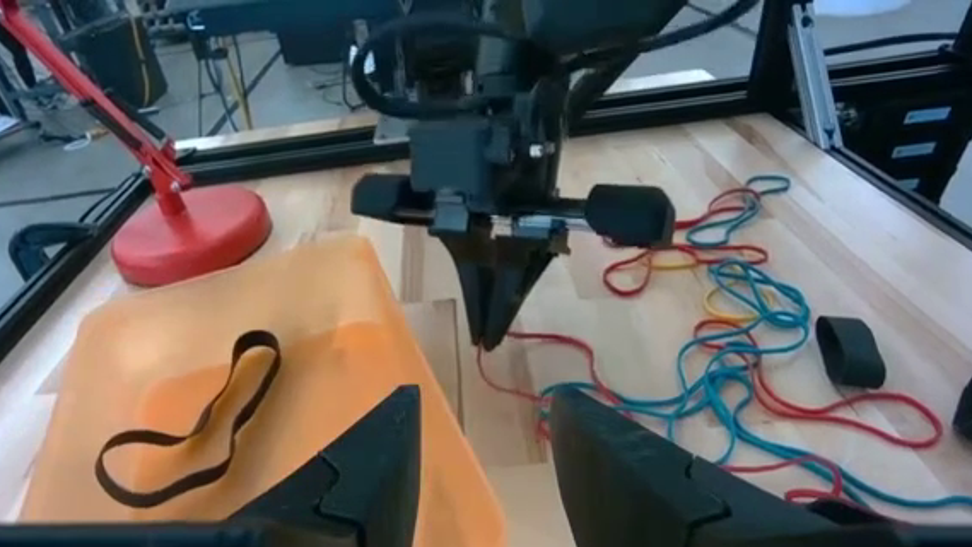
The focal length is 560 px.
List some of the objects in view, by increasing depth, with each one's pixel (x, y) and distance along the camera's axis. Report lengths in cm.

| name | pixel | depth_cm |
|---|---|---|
| black strap roll | [849, 351] | 30.3 |
| black elastic band | [245, 342] | 37.8 |

